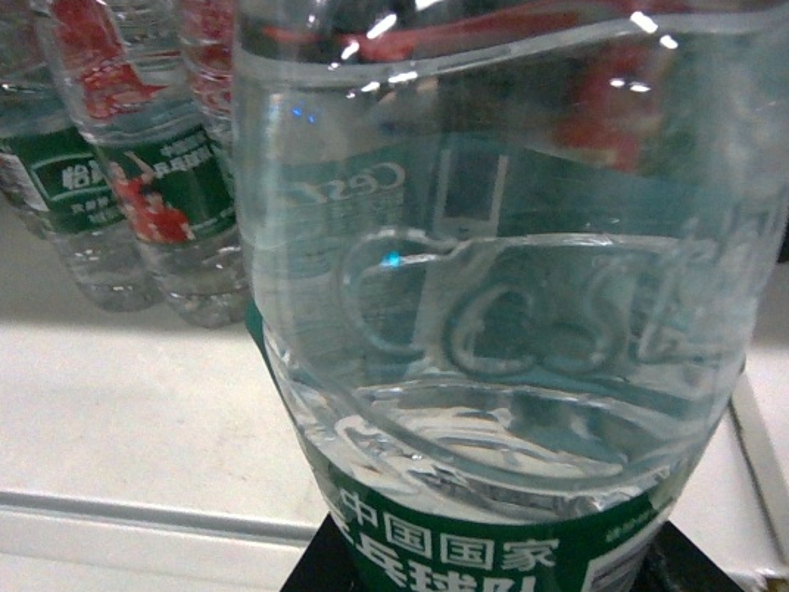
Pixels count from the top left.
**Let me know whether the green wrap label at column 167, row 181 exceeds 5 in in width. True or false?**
False.

